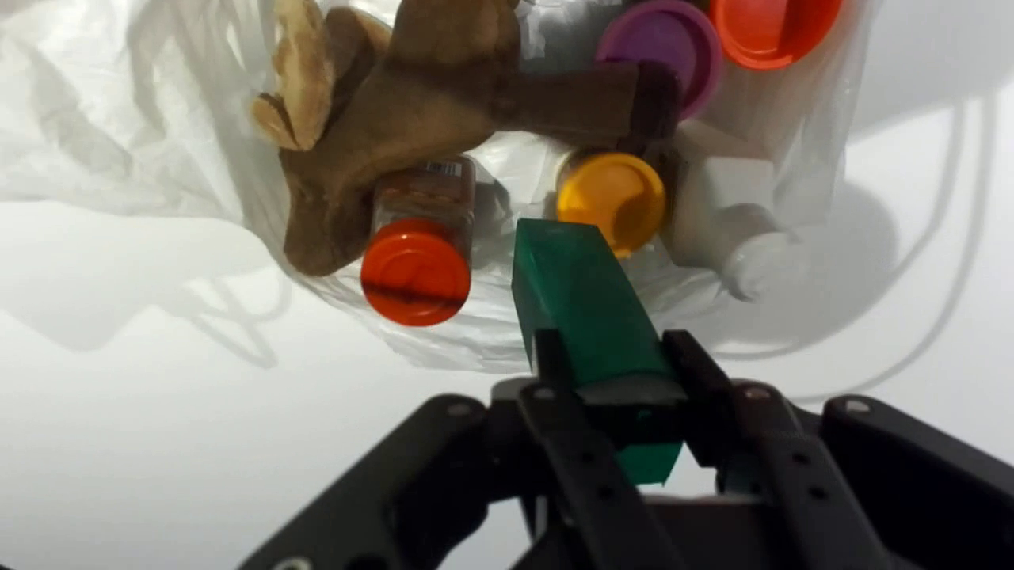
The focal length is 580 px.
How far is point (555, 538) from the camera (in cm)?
8.8
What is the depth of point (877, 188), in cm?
33.3
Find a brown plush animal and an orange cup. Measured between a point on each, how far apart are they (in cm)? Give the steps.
Brown plush animal: at (392, 100), depth ≈ 24.1 cm
Orange cup: at (772, 30), depth ≈ 23.9 cm
Difference in the image plane ≈ 15.9 cm
Depth difference = 24.1 − 23.9 = 0.2 cm
Total distance = √(difference in the image plane² + depth difference²) = √(15.9² + 0.2²) = 15.9 cm
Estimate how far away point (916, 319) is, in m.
0.38
